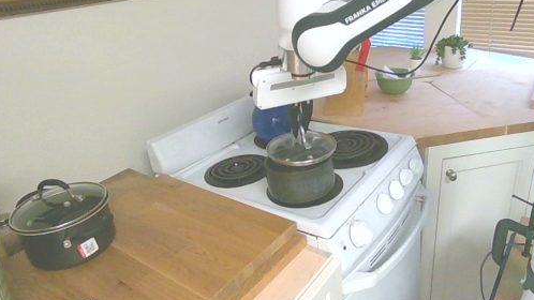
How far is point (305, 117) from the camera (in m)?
0.922
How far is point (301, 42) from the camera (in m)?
0.681
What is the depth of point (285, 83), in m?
0.853
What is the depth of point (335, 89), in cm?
90.3
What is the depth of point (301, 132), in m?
0.950
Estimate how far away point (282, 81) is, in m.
0.846
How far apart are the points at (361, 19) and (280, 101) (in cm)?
28.7
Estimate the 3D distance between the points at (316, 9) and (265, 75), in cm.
16.3
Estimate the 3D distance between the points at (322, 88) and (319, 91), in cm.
0.9
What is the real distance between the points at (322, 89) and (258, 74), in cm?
14.1
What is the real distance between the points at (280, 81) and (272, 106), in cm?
5.6
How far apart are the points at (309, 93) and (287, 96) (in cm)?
4.7
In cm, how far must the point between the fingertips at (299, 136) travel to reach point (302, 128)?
3.2
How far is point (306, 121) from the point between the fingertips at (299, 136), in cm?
4.7
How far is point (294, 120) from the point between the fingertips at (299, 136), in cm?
5.7
